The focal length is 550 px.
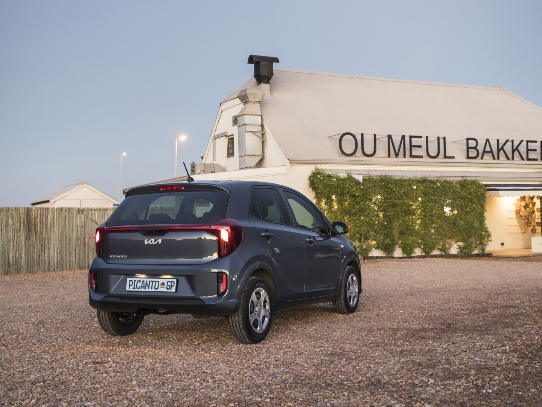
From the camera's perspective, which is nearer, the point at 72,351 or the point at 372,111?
the point at 72,351

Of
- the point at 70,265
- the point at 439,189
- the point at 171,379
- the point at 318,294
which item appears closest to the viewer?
the point at 171,379

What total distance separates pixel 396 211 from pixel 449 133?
7.80m

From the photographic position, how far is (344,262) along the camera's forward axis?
753 cm

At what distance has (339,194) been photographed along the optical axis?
698 inches

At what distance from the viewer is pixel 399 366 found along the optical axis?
185 inches

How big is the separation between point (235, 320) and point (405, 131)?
19131 mm

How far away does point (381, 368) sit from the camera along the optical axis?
4.65 m

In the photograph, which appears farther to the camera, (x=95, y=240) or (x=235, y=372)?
(x=95, y=240)

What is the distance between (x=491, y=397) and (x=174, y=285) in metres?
2.93

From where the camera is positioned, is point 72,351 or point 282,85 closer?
point 72,351

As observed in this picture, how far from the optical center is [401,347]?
5.44m

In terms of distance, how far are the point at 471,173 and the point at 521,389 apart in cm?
1833

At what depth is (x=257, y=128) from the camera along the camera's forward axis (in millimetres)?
22066

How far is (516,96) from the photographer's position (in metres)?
29.8

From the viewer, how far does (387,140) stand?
22284mm

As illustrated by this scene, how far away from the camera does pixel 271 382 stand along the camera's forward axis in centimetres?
433

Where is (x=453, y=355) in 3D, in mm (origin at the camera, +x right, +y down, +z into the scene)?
(1681, 1397, 5039)

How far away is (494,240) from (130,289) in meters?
19.5

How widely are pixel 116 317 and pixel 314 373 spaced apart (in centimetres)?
263

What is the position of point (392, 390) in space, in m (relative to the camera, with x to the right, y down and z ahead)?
(0.89, 1.38, 4.05)

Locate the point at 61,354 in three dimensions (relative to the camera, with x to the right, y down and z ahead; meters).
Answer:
(-2.03, 1.47, 5.43)

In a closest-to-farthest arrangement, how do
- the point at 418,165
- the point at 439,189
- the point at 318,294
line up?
the point at 318,294 → the point at 439,189 → the point at 418,165
